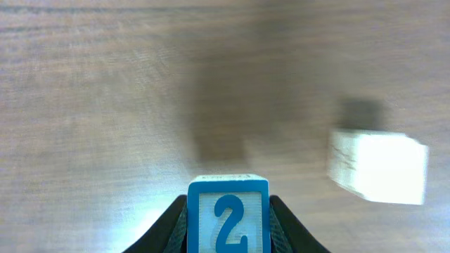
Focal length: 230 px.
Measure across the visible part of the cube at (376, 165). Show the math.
Real span ≈ 6.7 cm
Opposite edges: (328, 162), (427, 170)
Span in the image = sqrt((427 - 328)^2 + (170 - 162)^2) = 99 px
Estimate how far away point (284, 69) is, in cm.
14.4
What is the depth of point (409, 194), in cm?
11.7
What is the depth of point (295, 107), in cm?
14.5
